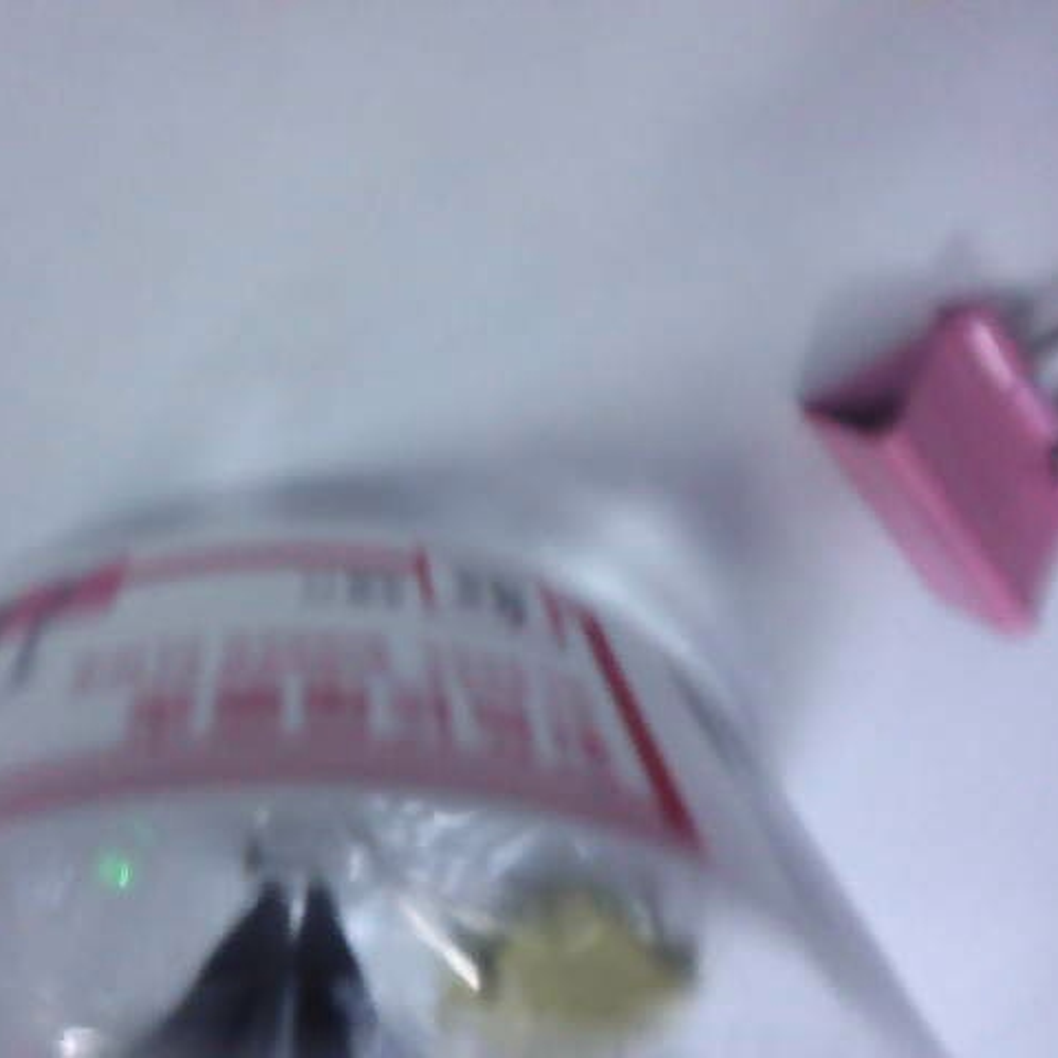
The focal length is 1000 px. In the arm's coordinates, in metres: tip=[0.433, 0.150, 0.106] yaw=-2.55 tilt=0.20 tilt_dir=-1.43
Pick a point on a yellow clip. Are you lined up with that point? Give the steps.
Yellow clip: pixel (569, 966)
Spot straight below the gripper: (302, 831)
Offset right in the image ≈ 0.031 m
Offset up in the image ≈ -0.023 m
Image right, in the arm's axes = (cos(yaw), sin(yaw)) = (cos(-2.55), sin(-2.55)) = (-0.830, -0.558)
Image up, in the arm's axes = (-sin(yaw), cos(yaw)) = (0.558, -0.830)
Move = offset right * image right + offset up * image up = 0.031 * (-0.830, -0.558) + (-0.023) * (0.558, -0.830) = (-0.039, 0.002) m
Target = tip + move = (0.433, 0.150) + (-0.039, 0.002) = (0.394, 0.152) m
Distance to move = sqrt((-0.039)^2 + 0.002^2) = 0.039 m
Lined up (within 0.02 m)? 0.039 >= 0.02, so no
